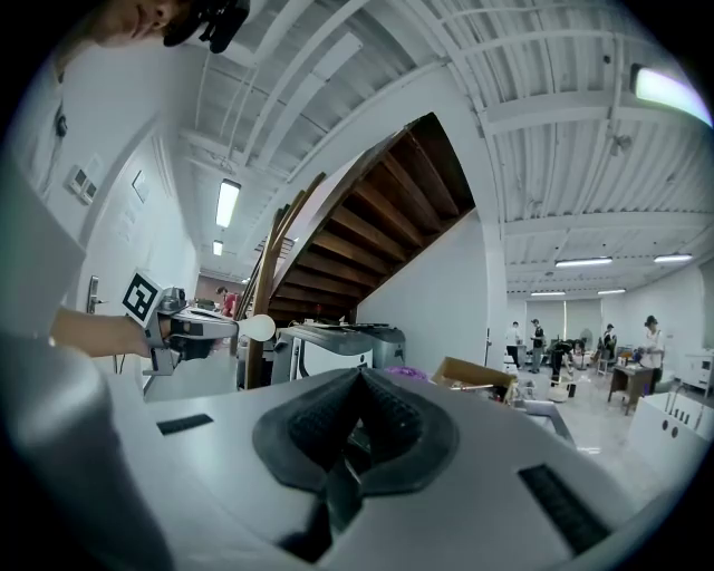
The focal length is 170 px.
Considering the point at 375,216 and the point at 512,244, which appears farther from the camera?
the point at 512,244

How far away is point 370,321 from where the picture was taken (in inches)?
91.25

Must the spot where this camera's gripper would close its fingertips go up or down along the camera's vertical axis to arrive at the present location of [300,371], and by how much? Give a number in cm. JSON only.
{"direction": "down", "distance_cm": 49.8}

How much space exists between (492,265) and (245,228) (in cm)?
400.6

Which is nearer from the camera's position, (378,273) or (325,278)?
(325,278)

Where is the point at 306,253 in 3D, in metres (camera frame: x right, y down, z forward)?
(-0.528, -0.316, 1.577)

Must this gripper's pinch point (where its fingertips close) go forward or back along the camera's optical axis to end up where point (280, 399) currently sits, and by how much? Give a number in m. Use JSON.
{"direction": "back", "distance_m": 0.049}

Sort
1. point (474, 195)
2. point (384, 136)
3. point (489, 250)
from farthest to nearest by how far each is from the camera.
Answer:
point (489, 250) > point (474, 195) > point (384, 136)

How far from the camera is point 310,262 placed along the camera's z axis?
1.618 metres

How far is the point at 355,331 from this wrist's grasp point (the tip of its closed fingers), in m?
1.066

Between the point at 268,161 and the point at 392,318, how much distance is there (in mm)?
2120

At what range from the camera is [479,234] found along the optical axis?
160.6cm

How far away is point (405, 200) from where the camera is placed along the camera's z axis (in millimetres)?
1384

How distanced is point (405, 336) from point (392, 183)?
5.329 ft

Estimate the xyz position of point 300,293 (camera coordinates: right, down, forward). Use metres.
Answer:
(-0.739, 0.096, 2.009)

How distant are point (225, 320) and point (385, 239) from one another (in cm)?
168.1

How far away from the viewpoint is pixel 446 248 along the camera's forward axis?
1.803m

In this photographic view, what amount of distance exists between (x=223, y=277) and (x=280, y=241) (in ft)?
14.891

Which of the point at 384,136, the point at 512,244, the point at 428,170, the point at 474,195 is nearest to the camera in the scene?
the point at 384,136

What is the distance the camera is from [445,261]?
179.2 centimetres

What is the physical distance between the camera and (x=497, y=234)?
6.046 feet

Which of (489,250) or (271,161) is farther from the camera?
(489,250)

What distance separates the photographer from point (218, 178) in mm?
1382

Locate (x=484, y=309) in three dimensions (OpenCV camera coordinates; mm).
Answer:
(1254, 236, 1468)

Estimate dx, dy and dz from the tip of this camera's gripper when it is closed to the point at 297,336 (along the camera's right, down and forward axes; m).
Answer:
(-0.420, 0.287, 0.968)

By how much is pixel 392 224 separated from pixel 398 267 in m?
0.712

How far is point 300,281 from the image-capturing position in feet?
5.821
